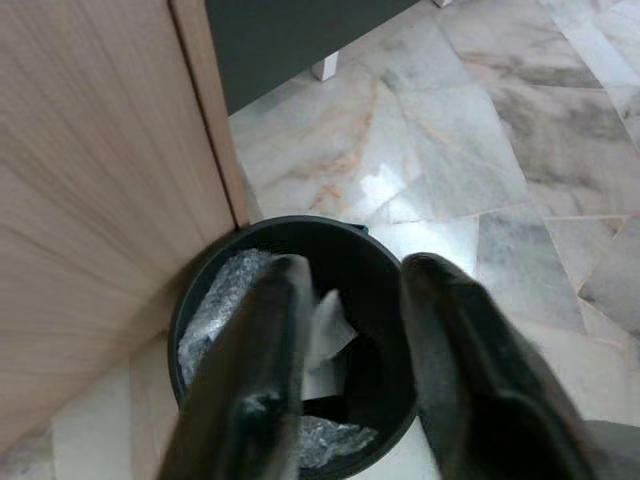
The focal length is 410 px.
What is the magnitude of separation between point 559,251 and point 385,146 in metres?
0.427

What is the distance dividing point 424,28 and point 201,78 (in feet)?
3.071

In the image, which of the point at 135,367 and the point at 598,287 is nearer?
the point at 135,367

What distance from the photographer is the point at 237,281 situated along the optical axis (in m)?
0.489

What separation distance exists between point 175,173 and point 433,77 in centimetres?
82.6

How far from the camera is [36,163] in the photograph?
20.3 centimetres

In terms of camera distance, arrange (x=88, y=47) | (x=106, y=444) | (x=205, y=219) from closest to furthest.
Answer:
(x=88, y=47)
(x=205, y=219)
(x=106, y=444)

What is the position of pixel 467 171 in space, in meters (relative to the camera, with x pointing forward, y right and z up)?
(0.884, 0.313, 0.152)

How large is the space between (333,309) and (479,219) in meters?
0.421

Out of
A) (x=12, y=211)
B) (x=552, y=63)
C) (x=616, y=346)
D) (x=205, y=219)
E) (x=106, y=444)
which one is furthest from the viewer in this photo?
(x=552, y=63)

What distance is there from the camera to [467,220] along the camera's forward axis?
846mm

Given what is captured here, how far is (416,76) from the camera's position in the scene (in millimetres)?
955

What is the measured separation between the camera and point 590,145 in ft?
3.074

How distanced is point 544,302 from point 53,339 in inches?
32.13

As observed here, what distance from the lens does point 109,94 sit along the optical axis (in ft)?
0.663

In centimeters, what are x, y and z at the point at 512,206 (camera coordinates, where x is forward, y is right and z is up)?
(86.8, 40.4, 7.4)

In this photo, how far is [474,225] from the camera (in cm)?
84.5

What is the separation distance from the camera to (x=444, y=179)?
2.865ft

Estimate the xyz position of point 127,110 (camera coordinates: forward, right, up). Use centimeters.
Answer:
(21.9, -10.6, 7.1)

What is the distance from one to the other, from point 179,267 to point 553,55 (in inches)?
41.11

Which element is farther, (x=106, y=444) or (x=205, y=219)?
(x=106, y=444)

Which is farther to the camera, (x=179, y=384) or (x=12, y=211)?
(x=179, y=384)

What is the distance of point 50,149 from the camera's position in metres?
0.202
